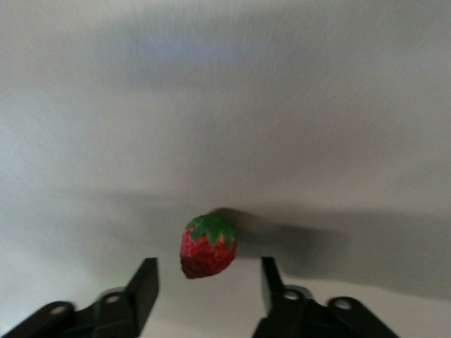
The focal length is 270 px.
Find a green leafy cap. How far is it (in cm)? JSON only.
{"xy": [210, 225], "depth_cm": 14.3}
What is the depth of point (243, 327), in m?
0.21
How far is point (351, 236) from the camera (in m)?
0.13
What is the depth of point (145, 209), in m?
0.18
